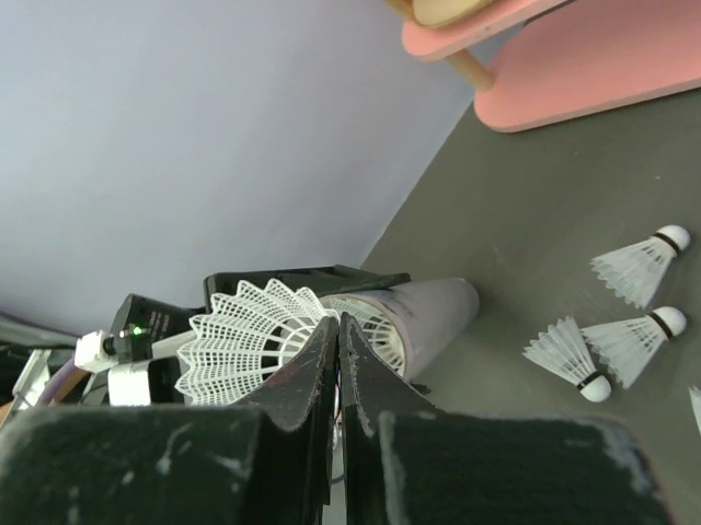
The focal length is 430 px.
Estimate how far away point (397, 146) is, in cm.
77.4
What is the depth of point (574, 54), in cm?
54.5
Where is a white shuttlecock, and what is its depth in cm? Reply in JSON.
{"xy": [627, 345], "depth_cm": 37.7}
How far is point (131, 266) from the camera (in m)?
0.70
